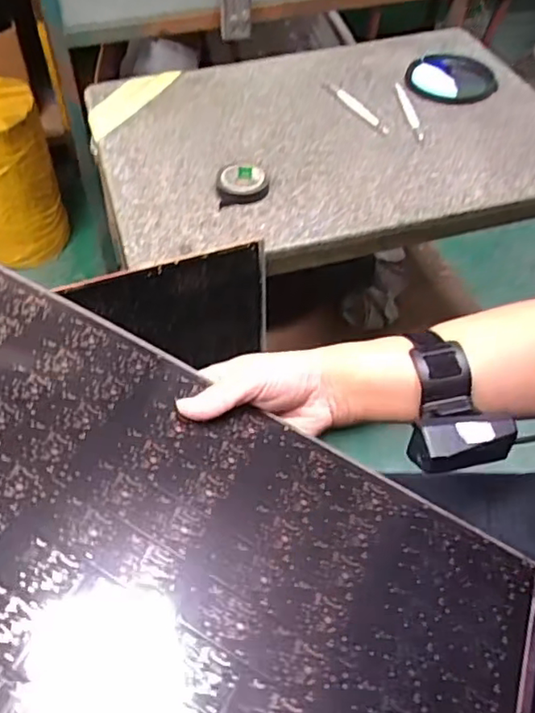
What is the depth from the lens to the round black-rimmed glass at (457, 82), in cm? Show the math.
Edges: (404, 80), (496, 80)
Physical span parallel to the image plane ~ 13.9 cm
Span in the image = 496 - 404 = 92 px
Focal length ~ 620 px
Depth = focal length * physical span / span in the image = 620 * 13.9 / 92 = 93.7 cm
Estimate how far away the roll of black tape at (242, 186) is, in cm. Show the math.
Edges: (215, 184), (269, 184)
Physical span parallel to the image plane ~ 6.6 cm
Span in the image = 269 - 215 = 54 px
Depth = focal length * physical span / span in the image = 620 * 6.6 / 54 = 75.8 cm
